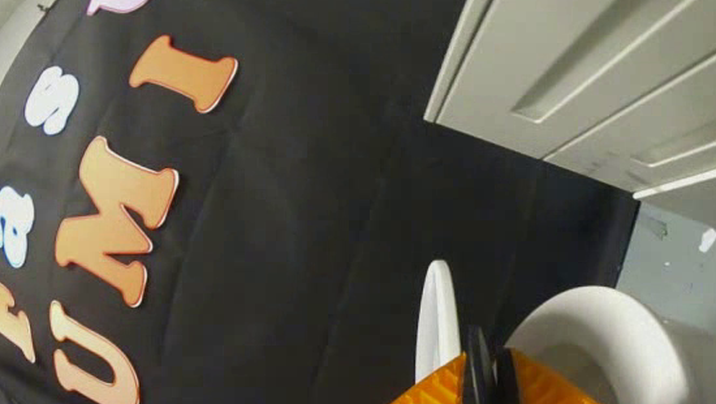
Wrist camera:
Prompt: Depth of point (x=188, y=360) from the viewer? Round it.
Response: 0.96 m.

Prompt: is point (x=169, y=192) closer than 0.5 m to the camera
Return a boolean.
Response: False

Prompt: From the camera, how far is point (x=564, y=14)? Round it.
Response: 0.16 m.

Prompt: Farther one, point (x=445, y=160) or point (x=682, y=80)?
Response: Point (x=445, y=160).

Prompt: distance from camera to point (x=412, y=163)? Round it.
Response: 0.99 m.

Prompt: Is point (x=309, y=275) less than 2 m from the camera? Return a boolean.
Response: True

